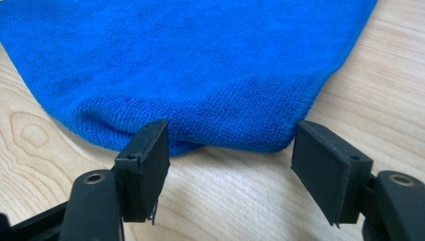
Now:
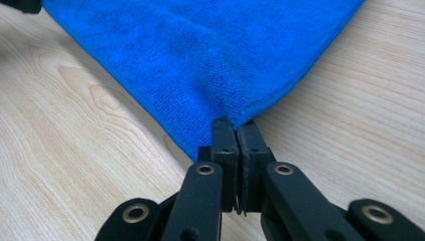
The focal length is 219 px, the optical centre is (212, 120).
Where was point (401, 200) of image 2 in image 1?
out of view
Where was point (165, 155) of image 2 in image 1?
hidden
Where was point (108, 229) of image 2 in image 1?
on the gripper
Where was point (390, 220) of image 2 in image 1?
on the gripper
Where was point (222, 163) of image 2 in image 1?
on the gripper
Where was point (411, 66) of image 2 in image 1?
[411, 96]
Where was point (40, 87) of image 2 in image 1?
out of view
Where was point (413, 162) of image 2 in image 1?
out of view
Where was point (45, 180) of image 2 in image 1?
out of view
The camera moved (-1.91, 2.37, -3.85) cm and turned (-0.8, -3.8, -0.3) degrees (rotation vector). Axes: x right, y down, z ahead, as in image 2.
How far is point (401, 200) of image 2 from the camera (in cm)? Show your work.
Match in image 1: out of view, so can't triangulate
Estimated depth ≈ 11.8 cm
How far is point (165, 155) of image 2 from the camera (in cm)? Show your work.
Match in image 1: hidden, so can't triangulate
Estimated depth ≈ 15.4 cm
